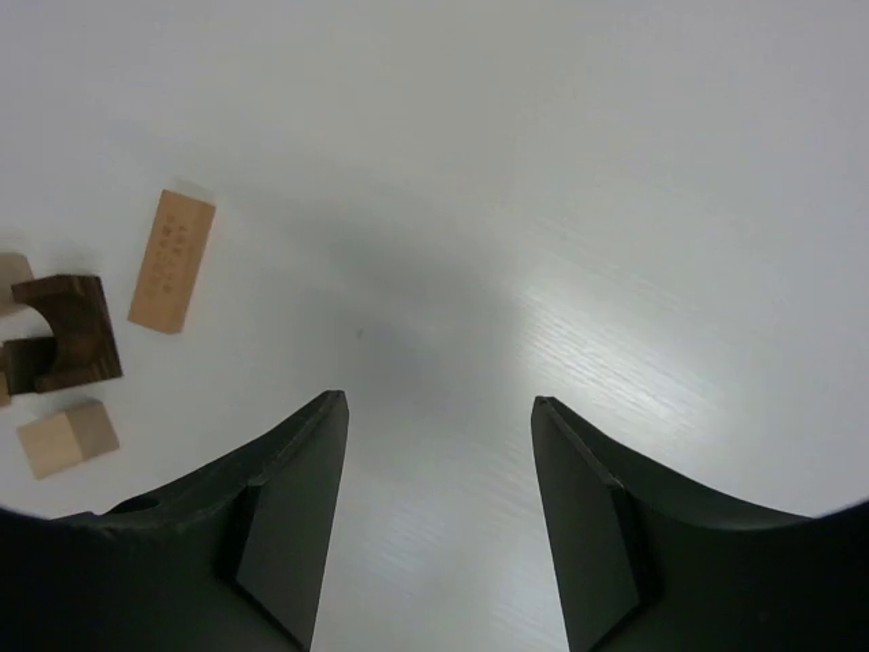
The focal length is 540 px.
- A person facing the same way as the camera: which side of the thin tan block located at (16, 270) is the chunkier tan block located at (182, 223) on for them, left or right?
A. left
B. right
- B. right
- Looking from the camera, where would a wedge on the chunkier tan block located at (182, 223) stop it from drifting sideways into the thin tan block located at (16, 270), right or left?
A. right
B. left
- B. left
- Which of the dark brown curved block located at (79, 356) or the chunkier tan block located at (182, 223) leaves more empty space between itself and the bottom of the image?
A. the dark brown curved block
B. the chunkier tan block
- B. the chunkier tan block
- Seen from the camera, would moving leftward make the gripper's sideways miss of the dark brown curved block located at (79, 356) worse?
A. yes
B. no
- B. no
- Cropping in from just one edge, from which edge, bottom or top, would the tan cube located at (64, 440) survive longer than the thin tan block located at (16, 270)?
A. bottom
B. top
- B. top
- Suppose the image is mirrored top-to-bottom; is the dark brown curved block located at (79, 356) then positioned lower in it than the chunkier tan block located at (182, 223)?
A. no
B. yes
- A. no
